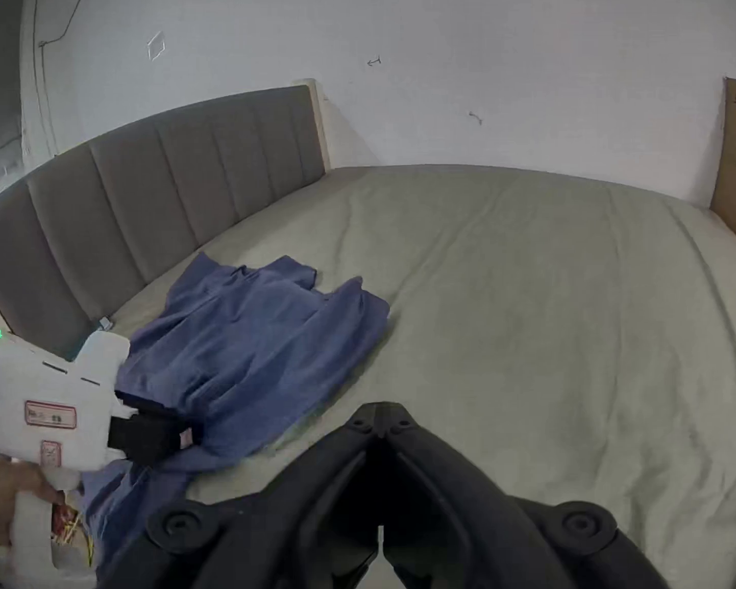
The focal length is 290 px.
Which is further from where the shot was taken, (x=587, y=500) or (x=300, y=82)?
(x=300, y=82)

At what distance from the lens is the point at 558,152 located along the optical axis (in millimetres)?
716

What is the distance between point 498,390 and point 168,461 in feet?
1.033

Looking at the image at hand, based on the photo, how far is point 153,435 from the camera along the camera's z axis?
193 millimetres

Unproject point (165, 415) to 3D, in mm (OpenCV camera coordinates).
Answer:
(-184, 110, 208)

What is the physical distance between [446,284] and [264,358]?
0.799 feet

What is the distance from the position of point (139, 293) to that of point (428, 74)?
3.359ft

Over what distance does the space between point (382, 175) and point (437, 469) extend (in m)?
0.923

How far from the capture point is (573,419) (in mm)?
193

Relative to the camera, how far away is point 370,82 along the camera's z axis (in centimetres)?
83.6

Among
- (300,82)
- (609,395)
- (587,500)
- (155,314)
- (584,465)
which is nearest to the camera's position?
(587,500)

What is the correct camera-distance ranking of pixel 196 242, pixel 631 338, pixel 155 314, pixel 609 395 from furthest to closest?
pixel 196 242, pixel 155 314, pixel 631 338, pixel 609 395

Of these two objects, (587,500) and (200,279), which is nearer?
(587,500)

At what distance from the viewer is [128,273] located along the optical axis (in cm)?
49.4

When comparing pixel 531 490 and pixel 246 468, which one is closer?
pixel 531 490

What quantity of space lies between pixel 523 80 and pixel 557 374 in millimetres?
876

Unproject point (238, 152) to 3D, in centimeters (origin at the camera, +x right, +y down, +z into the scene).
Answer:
(-36.5, -39.2, 69.5)

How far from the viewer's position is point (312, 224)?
613mm

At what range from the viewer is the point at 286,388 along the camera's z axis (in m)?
0.272

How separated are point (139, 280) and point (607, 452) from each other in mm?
807

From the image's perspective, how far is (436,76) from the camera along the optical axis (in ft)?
2.430

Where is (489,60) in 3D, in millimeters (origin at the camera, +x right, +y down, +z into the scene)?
(363, -711, 639)

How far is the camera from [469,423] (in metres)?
0.217
